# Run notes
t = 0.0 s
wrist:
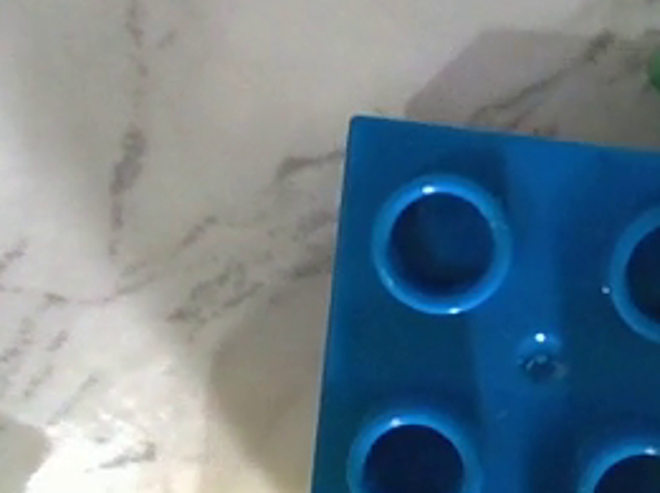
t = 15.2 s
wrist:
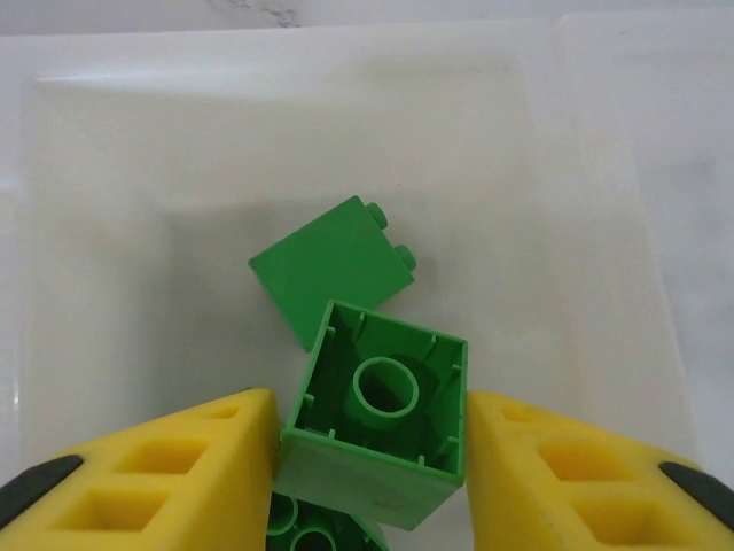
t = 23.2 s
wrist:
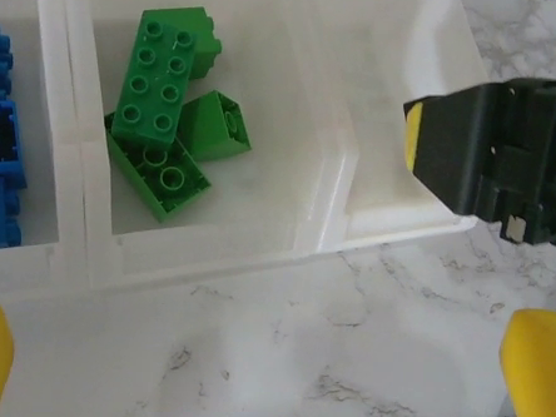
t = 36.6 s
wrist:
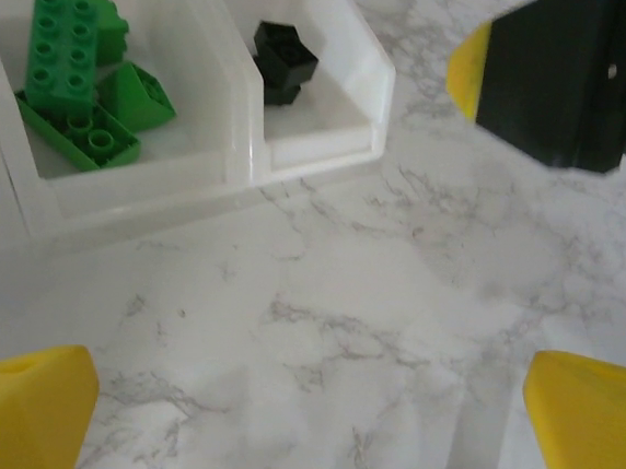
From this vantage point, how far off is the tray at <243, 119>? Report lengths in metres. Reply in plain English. The image puts the tray at <243, 119> at a depth of 0.244m.
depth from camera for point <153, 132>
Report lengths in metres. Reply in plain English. Point <153, 132> lies at roughly 0.284m from the camera.
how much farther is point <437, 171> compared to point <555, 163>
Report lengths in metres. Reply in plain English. The range offset of point <437, 171> beyond point <555, 163> is 0.258m.
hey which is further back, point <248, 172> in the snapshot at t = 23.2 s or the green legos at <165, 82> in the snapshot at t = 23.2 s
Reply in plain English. Looking at point <248, 172> in the snapshot at t = 23.2 s and the green legos at <165, 82> in the snapshot at t = 23.2 s, the one further back is point <248, 172> in the snapshot at t = 23.2 s.
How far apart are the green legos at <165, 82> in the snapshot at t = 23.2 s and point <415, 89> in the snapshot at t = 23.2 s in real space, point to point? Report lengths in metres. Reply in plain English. Point <415, 89> in the snapshot at t = 23.2 s lies at a distance from the green legos at <165, 82> in the snapshot at t = 23.2 s of about 0.186m.
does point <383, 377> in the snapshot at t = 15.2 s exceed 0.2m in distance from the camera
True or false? false
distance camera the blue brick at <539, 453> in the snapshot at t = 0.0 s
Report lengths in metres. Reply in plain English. The range from the camera to the blue brick at <539, 453> in the snapshot at t = 0.0 s is 0.070m.
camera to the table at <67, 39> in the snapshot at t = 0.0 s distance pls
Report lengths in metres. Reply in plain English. The estimated depth of the table at <67, 39> in the snapshot at t = 0.0 s from the camera is 0.096m.
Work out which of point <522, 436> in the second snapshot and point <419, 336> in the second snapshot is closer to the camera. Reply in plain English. Weighing point <522, 436> in the second snapshot against point <419, 336> in the second snapshot for camera distance, the nearer is point <522, 436> in the second snapshot.
